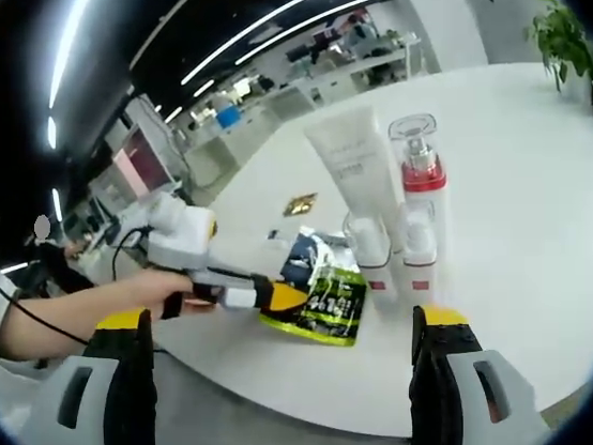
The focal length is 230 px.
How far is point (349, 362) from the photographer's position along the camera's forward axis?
19.5 cm

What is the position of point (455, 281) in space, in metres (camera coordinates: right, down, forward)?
(0.172, 0.065, 0.196)

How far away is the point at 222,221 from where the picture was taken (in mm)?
591

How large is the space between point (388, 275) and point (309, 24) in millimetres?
4828

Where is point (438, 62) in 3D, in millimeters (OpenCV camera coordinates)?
(1610, -1714, 1665)

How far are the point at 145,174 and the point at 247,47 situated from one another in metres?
4.367

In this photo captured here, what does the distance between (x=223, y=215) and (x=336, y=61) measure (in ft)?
12.752

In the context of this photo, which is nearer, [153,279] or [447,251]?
[153,279]

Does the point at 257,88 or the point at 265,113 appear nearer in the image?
the point at 265,113

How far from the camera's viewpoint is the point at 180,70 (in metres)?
3.358

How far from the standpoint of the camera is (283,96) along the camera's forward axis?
6.176 feet

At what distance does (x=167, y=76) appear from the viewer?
10.903 feet

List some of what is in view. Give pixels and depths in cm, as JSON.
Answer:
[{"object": "red collar", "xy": [426, 178], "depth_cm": 15.0}, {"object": "white squeeze tube", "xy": [352, 185], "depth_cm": 19.1}]

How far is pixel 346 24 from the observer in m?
2.962

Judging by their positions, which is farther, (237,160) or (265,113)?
(237,160)

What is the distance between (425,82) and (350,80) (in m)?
1.519

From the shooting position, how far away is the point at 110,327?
0.068 metres

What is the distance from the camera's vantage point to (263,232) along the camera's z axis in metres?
0.451
